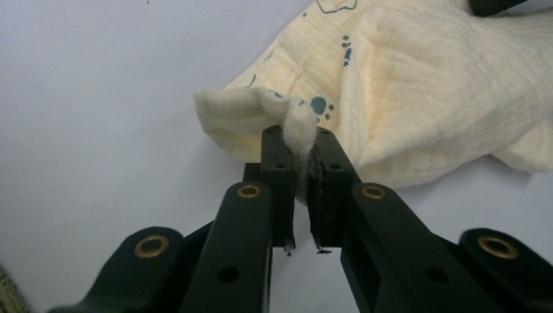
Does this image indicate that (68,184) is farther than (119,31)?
No

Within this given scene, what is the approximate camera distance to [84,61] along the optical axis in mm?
178

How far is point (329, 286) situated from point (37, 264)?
0.483 ft

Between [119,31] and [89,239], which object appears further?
[119,31]

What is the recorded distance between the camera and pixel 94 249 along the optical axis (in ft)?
0.472

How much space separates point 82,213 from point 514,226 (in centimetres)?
24.5

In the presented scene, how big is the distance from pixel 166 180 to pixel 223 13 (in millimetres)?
124

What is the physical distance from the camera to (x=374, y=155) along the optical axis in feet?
0.425

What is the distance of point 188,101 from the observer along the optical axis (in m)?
0.175

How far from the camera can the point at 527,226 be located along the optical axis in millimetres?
167

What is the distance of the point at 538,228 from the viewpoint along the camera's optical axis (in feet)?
0.549

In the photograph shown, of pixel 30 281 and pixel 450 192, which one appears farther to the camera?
pixel 450 192

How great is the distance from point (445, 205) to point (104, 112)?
210 millimetres

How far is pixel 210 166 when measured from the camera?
16.3cm

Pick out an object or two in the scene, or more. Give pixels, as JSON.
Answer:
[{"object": "cloth", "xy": [423, 84]}]

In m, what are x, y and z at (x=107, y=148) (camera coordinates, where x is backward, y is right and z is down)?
(-0.162, -0.097, -0.005)

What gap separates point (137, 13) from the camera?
19.3 centimetres

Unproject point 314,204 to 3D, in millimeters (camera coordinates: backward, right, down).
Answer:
(-91, 12, 15)
